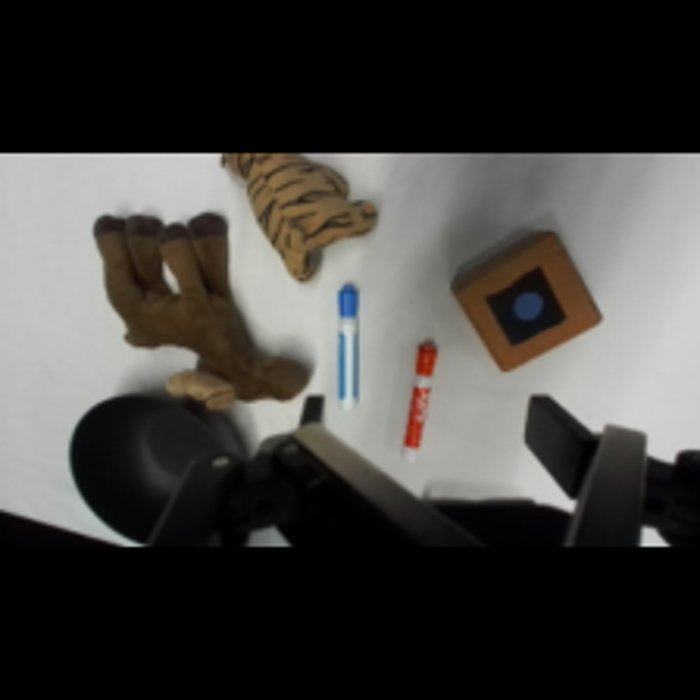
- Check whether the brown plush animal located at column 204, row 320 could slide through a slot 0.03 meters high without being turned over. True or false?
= False
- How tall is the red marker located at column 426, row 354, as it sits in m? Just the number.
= 0.019
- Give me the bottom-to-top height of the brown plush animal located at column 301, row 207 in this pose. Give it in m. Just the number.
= 0.077
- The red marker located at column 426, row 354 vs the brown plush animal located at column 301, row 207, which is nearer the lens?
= brown plush animal
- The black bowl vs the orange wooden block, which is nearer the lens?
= orange wooden block
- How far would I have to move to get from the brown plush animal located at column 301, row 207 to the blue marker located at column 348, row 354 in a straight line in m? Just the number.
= 0.142
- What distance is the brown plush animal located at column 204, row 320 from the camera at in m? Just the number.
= 0.334
